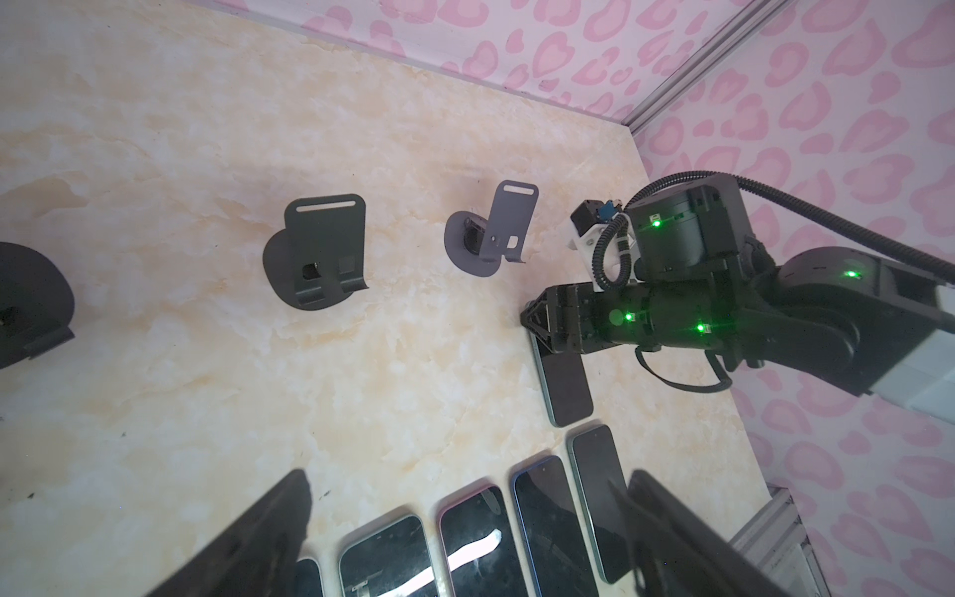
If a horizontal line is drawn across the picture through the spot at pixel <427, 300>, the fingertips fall below it.
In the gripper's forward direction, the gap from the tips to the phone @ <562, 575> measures 0.12 m.
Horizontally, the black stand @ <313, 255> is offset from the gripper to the left.
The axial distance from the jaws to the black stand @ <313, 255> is 0.18 m.
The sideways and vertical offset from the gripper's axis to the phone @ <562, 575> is 0.10 m right and 0.30 m down.
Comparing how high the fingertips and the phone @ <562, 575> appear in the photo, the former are higher.
